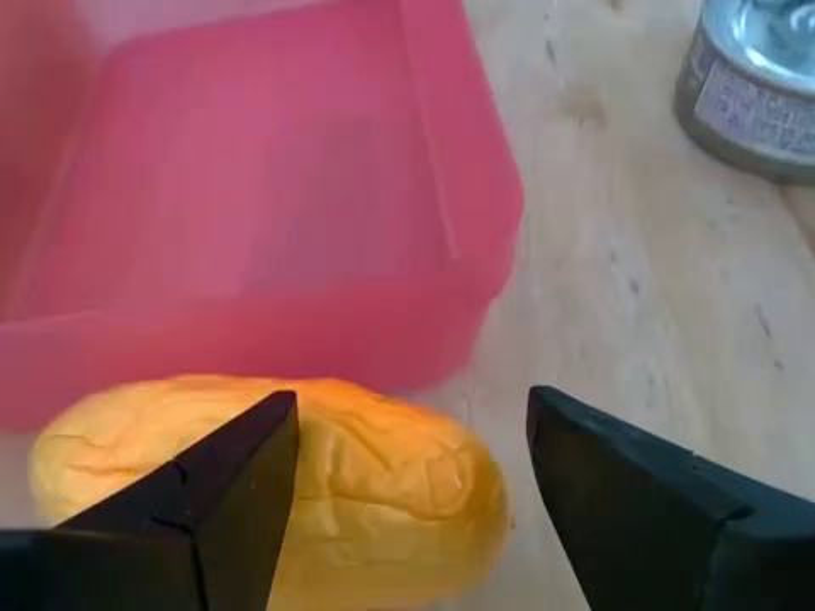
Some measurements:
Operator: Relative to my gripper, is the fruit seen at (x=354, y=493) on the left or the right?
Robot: Easy: left.
